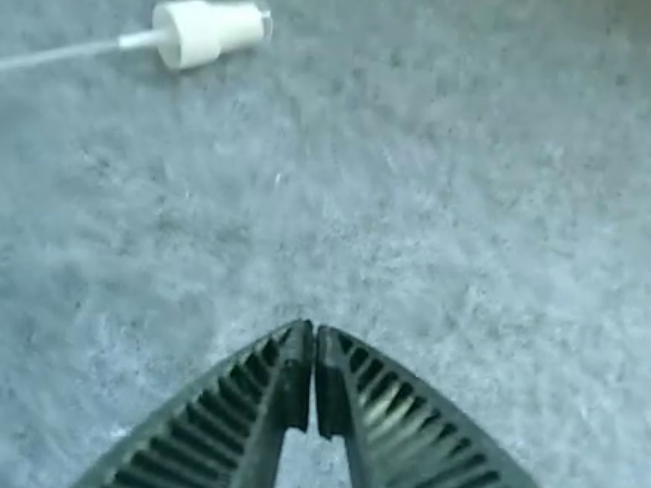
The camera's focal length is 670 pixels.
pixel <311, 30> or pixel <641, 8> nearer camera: Pixel <311, 30>.
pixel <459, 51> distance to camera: 30 cm.
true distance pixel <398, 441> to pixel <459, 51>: 24 cm.
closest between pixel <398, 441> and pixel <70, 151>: Pixel <398, 441>.
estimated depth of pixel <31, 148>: 22 cm.
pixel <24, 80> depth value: 23 cm.
